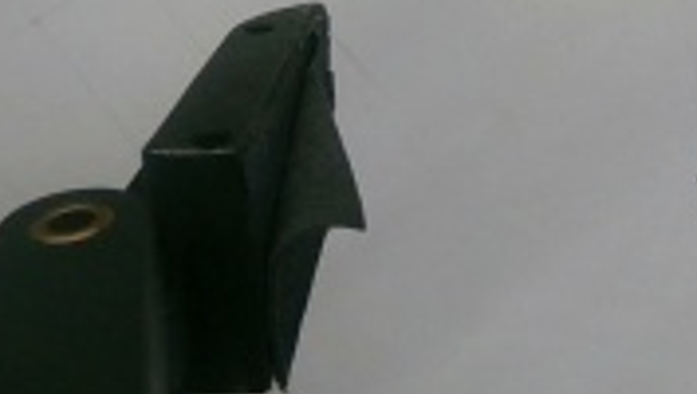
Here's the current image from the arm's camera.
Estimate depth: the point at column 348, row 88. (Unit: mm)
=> 243 mm
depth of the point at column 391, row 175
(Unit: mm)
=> 235 mm
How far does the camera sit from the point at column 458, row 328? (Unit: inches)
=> 8.7 in
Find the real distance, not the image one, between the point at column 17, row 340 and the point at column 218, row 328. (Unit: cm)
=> 2.2 cm
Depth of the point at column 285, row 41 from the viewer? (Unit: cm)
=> 10.2 cm
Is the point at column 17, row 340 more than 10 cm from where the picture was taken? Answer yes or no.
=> no
